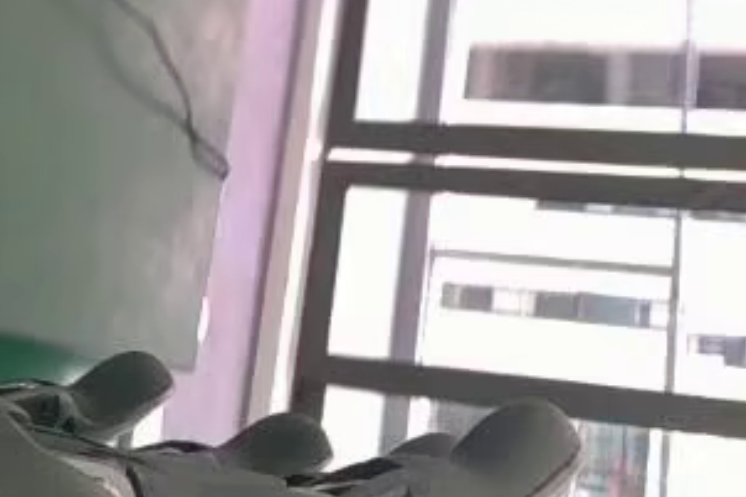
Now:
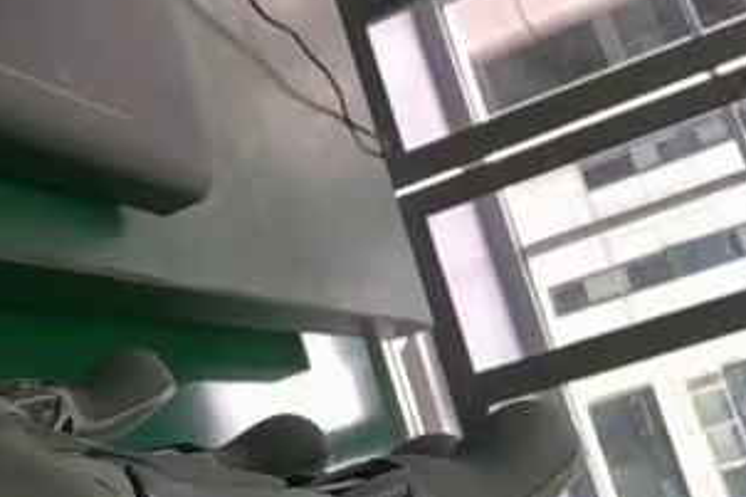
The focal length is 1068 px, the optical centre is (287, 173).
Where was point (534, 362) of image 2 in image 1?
[391, 366]
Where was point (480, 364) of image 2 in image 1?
[336, 347]
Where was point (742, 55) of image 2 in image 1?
[717, 168]
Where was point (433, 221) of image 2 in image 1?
[355, 195]
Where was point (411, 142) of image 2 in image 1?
[366, 112]
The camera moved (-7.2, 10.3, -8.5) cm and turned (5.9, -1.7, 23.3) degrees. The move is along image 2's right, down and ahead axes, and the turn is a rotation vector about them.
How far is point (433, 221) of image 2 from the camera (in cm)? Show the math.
Match in image 1: (355, 195)
Lens distortion: small
Without the rotation = (355, 195) rotated by (-5.9, 1.7, -23.3) degrees = (412, 267)
Disparity in y = 267 - 221 = 46 px
Pixels from centre = 267 - 173 = 94 px
Depth = (focal length × move down - pixels from centre × move ahead) / disparity = (1068 × 10.3 - 94 × (-8.5)) / 46 = (11000.4 - (-799)) / 46 = 11799.4 / 46 = 256.5 cm
